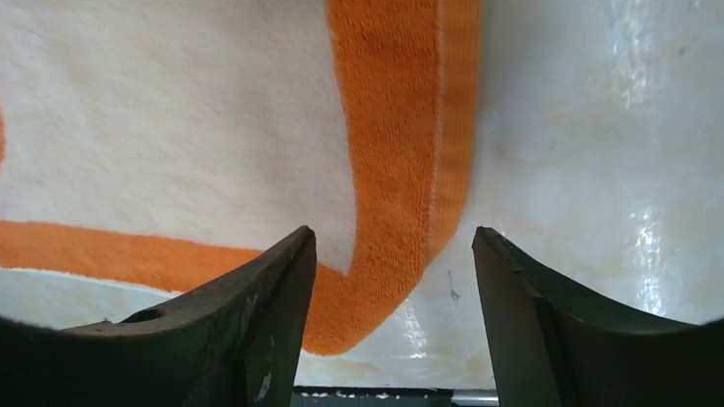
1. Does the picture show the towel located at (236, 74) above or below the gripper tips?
above
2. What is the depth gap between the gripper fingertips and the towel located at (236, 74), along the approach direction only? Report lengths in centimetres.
6.6
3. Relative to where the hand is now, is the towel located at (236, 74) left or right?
left
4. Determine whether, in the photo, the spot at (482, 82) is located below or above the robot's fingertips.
above
